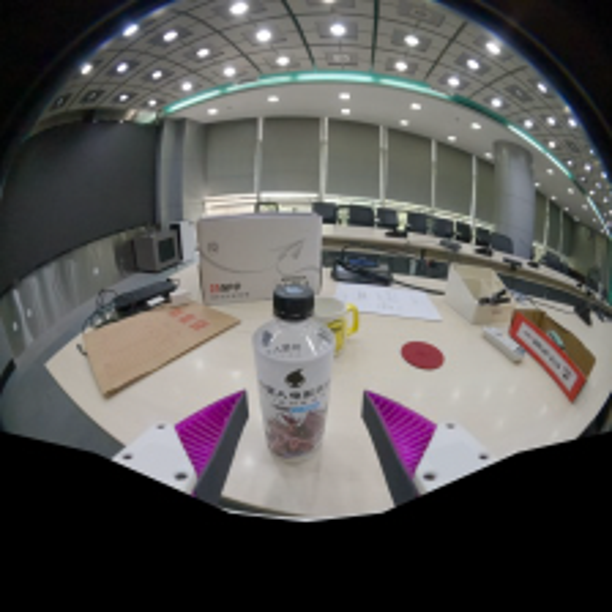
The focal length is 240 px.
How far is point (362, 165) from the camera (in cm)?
445.0
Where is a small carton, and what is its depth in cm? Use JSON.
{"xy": [465, 285], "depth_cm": 55.2}
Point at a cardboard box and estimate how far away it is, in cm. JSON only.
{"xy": [244, 258], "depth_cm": 55.7}
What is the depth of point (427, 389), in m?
0.329
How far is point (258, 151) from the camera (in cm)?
423.3
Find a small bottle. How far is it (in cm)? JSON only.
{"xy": [293, 351], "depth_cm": 16.9}
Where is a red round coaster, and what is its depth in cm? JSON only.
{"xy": [424, 356], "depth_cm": 40.9}
